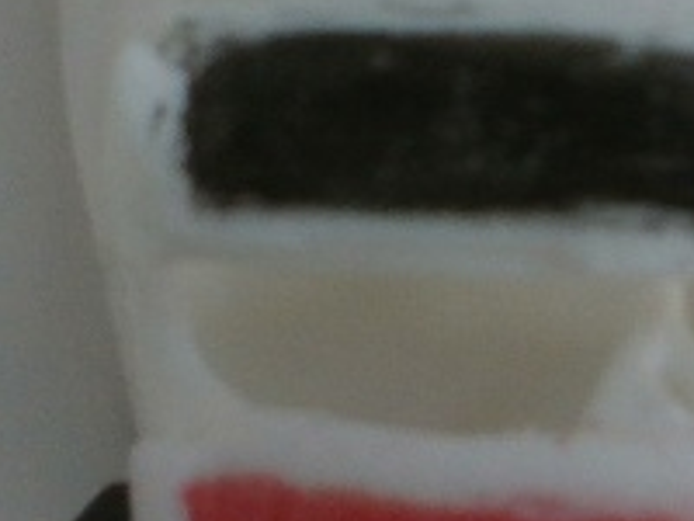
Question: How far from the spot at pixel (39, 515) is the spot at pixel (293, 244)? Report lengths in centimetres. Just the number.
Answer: 7.3

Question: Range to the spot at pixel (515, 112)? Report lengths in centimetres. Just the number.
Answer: 8.3

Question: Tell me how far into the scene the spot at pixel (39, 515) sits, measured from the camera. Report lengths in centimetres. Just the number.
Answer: 14.8

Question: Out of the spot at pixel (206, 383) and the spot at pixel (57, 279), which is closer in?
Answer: spot at pixel (206, 383)

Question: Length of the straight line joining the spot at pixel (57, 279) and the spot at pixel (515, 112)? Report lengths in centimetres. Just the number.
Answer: 6.0

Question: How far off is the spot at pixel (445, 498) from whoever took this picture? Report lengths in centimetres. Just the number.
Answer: 8.4

